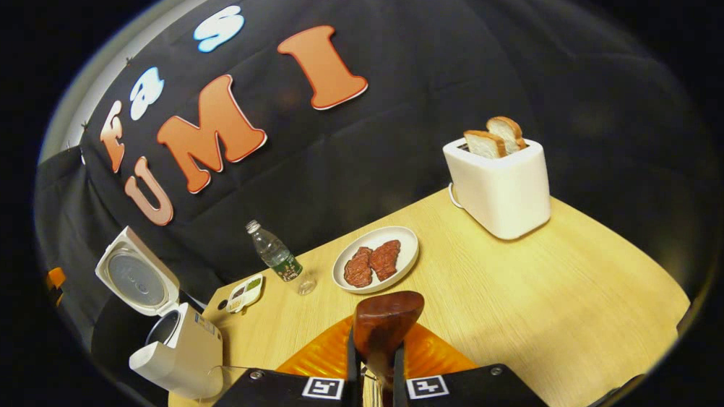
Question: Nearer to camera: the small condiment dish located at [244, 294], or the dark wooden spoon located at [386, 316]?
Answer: The dark wooden spoon

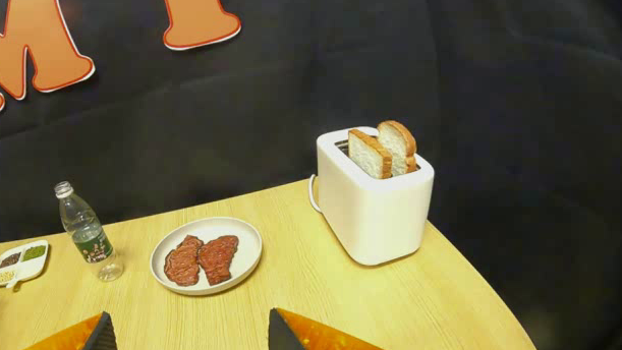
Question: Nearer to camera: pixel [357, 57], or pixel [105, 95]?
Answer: Pixel [105, 95]

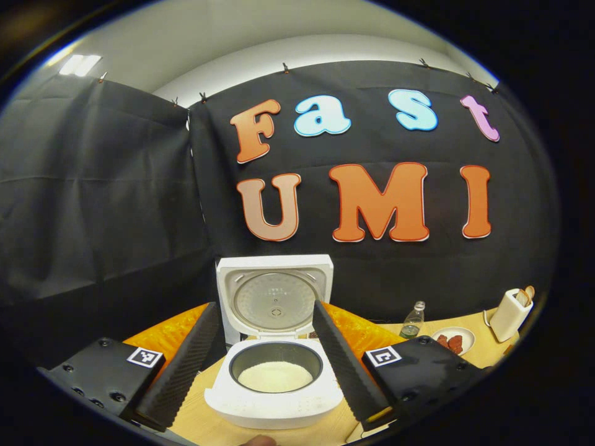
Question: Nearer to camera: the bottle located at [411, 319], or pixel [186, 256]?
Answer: The bottle located at [411, 319]

